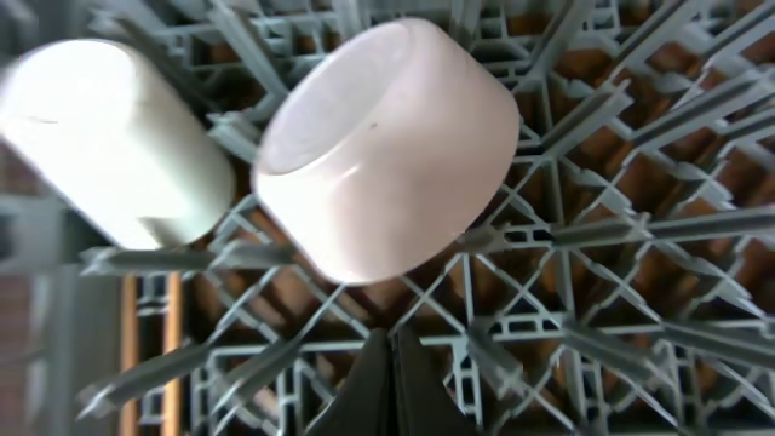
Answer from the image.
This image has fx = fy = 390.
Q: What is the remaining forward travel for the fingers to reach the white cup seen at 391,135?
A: The white cup seen at 391,135: 0.055 meters.
